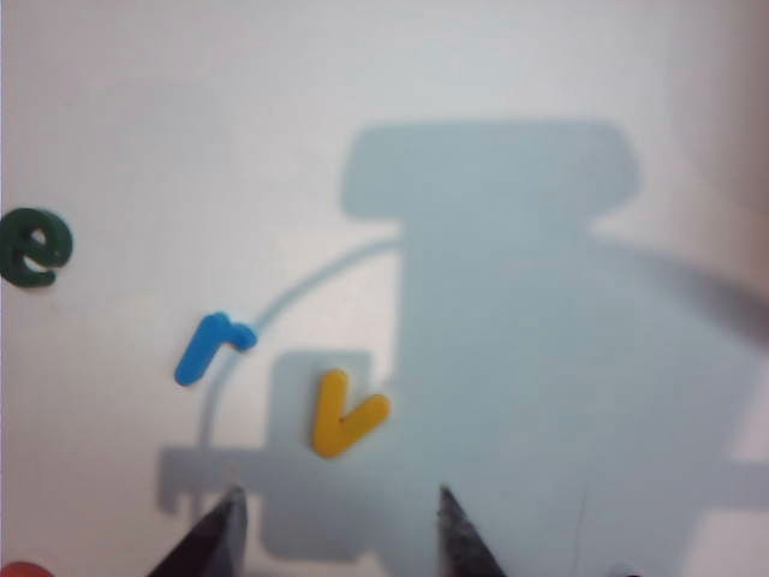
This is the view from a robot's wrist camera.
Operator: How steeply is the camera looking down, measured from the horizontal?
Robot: 85°
